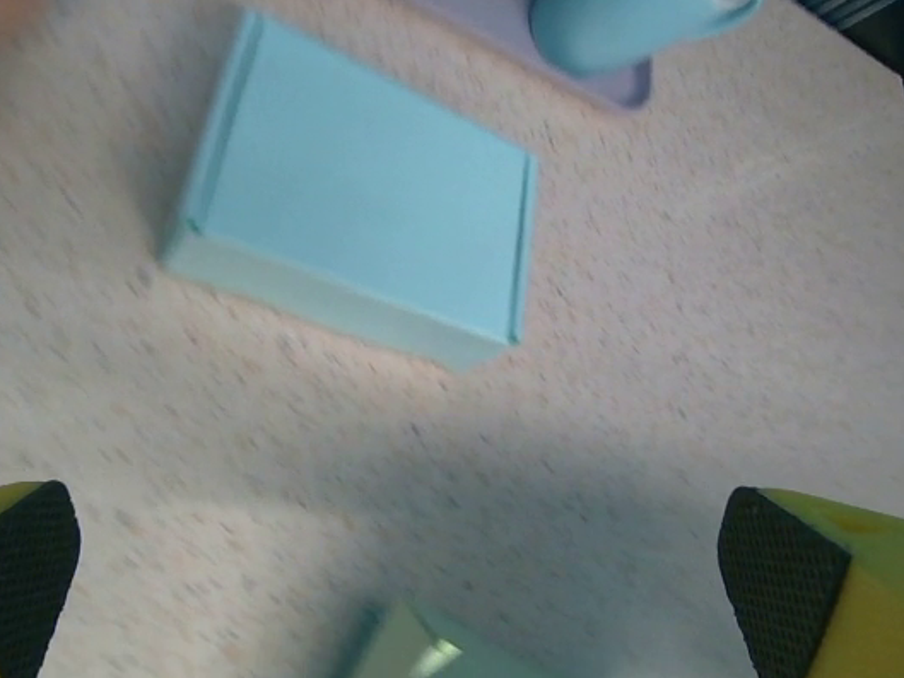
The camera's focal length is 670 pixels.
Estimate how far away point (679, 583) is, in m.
0.364
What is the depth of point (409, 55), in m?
0.363
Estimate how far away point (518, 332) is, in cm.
29.4
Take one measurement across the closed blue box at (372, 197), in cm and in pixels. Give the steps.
Physical size ≈ 11.1 cm
Edges: (327, 327), (410, 92)
Size in the image = √((410 - 327)² + (327 - 92)²) = 249 px
